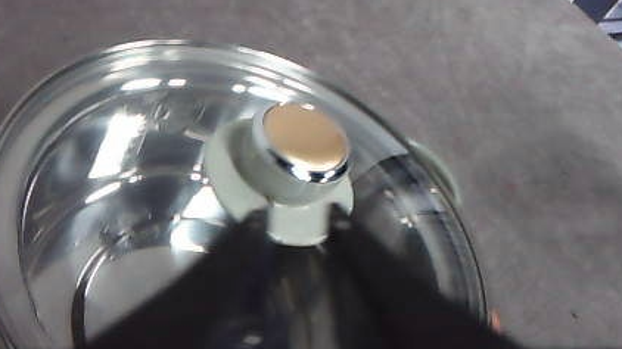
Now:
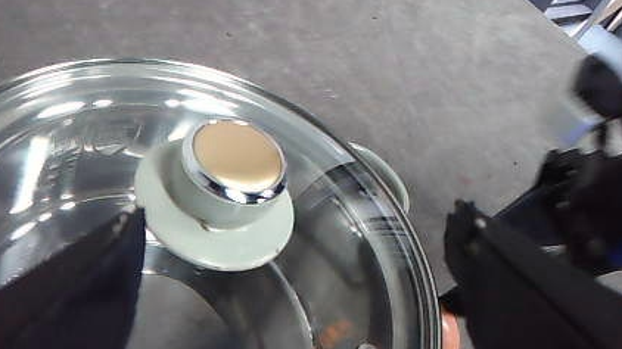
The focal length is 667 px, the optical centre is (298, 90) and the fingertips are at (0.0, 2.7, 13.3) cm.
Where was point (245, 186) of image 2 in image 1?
[311, 165]
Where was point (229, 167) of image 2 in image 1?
[297, 146]
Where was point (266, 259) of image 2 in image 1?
[325, 237]
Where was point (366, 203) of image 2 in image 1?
[417, 196]
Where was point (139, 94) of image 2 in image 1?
[209, 78]
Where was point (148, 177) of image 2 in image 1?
[217, 153]
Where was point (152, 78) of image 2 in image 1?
[221, 63]
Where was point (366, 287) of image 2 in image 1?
[414, 278]
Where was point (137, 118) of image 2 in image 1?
[201, 101]
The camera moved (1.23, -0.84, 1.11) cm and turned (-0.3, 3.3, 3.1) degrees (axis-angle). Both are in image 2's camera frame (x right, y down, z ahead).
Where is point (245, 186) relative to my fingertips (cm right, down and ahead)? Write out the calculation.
In image 1: (311, 165)
Lens distortion: small
Corrected for the turn = (311, 165) rotated by (0.3, -3.3, -3.1) degrees = (277, 162)
Shift in x = 277 - 245 = 32 px
Pixels from centre = 277 - 298 = -21 px
Depth = (focal length * move right - pixels from centre * move ahead) / shift = (667 * 1.23 - (-21) * 1.11) / 32 = (820.41 - (-23.31)) / 32 = 843.72 / 32 = 26.4 cm
Right of the camera = (x - centre x) * depth / focal length = (245 - 298) * 26.4 / 667 = -2.1 cm
Down from the camera = (y - centre y) * depth / focal length = (186 - 90) * 26.4 / 667 = 3.8 cm
Offset = (right, down, depth) - fingertips = (-2.1, 3.8, 26.4) - (0.0, 2.7, 13.3) = (-2.1, 1.1, 13.1) cm
Between the fingers? no
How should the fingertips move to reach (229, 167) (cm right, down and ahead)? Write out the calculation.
In image 1: (297, 146)
Lens distortion: small
Corrected for the turn = (297, 146) rotated by (0.3, -3.3, -3.1) degrees = (262, 144)
Shift in x = 262 - 229 = 33 px
Pixels from centre = 262 - 298 = -36 px
Depth = (focal length * move right - pixels from centre * move ahead) / shift = (667 * 1.23 - (-36) * 1.11) / 33 = (820.41 - (-39.96)) / 33 = 860.37 / 33 = 26.1 cm
Right of the camera = (x - centre x) * depth / focal length = (229 - 298) * 26.1 / 667 = -2.7 cm
Down from the camera = (y - centre y) * depth / focal length = (167 - 90) * 26.1 / 667 = 3.0 cm
Offset = (right, down, depth) - fingertips = (-2.7, 3.0, 26.1) - (0.0, 2.7, 13.3) = (-2.7, 0.3, 12.8) cm
Between the fingers? no
